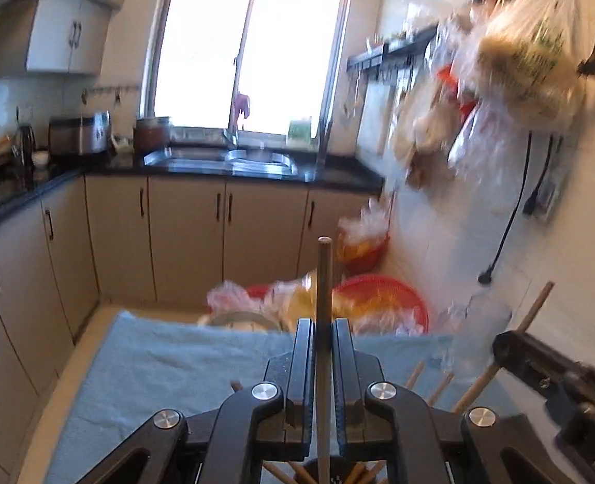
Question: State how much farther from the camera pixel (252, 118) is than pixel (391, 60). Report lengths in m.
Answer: 0.64 m.

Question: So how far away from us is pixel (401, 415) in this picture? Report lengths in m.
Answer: 0.07 m.

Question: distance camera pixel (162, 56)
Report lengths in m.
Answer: 1.62 m.

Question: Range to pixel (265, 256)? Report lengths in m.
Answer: 1.52 m.

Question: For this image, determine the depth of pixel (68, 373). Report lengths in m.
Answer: 1.06 m.

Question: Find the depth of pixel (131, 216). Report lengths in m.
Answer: 1.36 m.

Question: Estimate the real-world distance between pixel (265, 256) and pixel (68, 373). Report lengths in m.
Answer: 1.12 m.

